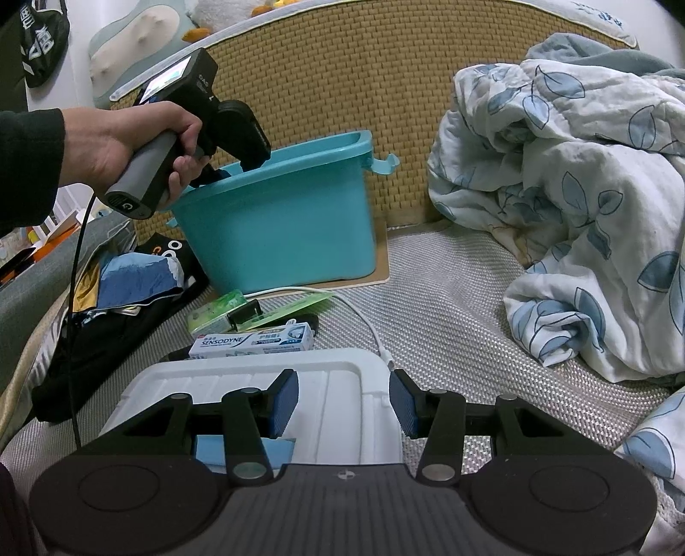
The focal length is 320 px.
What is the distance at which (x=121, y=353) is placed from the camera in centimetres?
33.8

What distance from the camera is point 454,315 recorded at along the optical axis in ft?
0.866

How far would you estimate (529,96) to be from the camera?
0.193 m

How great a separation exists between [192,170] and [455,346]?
0.265 meters

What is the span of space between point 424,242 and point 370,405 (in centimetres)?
28.4

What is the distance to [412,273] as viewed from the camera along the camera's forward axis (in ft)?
1.166

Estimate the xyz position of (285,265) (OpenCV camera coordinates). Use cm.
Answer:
(-6.6, -4.5, 36.9)

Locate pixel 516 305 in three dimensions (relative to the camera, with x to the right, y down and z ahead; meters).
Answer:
(0.143, 0.001, 0.235)

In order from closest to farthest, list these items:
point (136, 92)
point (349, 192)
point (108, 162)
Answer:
1. point (108, 162)
2. point (349, 192)
3. point (136, 92)

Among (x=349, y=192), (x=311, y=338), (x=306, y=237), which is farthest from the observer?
(x=306, y=237)

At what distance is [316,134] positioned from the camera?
46.9cm

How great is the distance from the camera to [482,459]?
0.152 metres

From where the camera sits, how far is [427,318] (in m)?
0.278

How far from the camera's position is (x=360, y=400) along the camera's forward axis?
20.8 cm

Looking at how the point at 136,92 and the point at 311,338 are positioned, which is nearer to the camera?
the point at 311,338

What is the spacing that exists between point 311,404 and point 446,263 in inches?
9.44

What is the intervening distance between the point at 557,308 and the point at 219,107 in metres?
0.327

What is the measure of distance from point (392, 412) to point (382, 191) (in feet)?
1.265

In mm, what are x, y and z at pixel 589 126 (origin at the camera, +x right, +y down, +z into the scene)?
(187, -134, 158)

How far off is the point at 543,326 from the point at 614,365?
68 mm

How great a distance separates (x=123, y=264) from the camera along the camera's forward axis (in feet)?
1.408

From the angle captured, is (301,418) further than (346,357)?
No

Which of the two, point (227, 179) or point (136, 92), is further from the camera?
point (136, 92)
